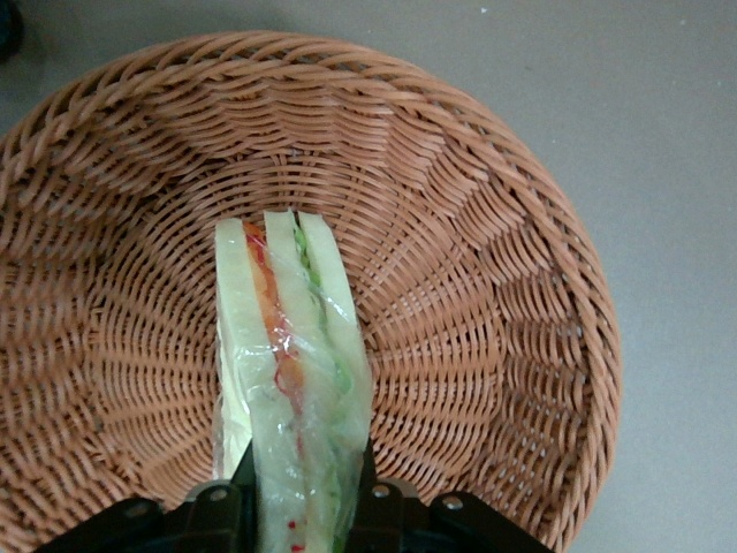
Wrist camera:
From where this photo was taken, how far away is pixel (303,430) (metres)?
about 0.135 metres
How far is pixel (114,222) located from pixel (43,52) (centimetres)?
about 8.9 centimetres
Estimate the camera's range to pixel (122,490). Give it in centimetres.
about 22.6 centimetres
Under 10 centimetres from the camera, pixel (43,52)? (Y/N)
N
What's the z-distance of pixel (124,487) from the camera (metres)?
about 0.227 metres
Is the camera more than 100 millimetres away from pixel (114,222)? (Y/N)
Y
